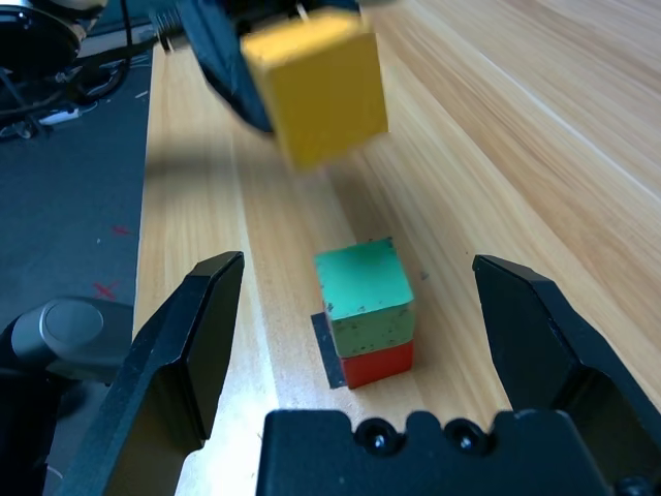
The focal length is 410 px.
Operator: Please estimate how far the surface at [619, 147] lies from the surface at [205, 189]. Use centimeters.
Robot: Approximately 35.8 centimeters
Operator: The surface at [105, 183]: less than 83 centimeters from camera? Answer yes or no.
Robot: No
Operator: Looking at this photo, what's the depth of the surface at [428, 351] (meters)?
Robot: Approximately 0.244 meters
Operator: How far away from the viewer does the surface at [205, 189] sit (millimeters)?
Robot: Approximately 373 millimeters
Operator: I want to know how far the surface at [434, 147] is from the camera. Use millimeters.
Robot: Approximately 372 millimeters
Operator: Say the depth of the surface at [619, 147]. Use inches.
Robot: Approximately 13.3 inches
